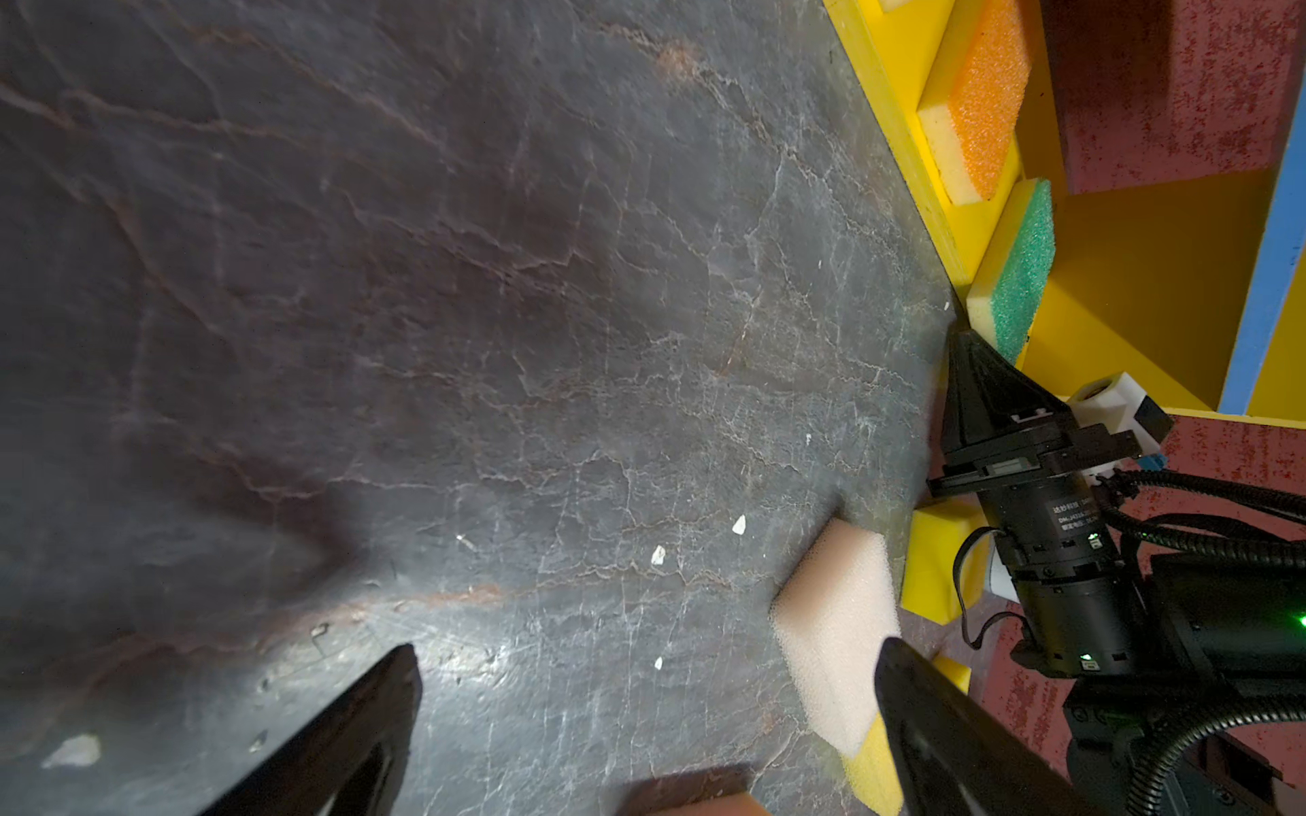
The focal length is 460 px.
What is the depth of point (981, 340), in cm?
32.2
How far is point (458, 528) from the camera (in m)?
0.126
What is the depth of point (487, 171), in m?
0.118
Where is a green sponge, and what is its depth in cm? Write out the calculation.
Position in the image: (1021, 276)
Endpoints: (987, 342), (1046, 179)
Apparent size = √((1046 - 987)² + (342 - 179)²) = 173 px
Physical size ≈ 12.1 cm
Distance from the camera = focal length × physical size / apparent size = 460 × 12.1 / 173 = 32.2 cm
